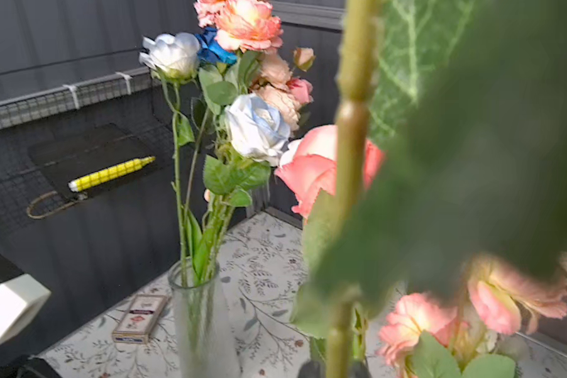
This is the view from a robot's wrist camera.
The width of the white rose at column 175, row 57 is 3 in.
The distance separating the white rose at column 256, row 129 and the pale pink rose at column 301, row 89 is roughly 7 in.
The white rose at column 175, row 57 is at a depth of 22 in.
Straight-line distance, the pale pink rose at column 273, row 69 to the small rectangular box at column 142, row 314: 20 in.
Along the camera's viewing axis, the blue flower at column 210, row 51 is 21 in out.
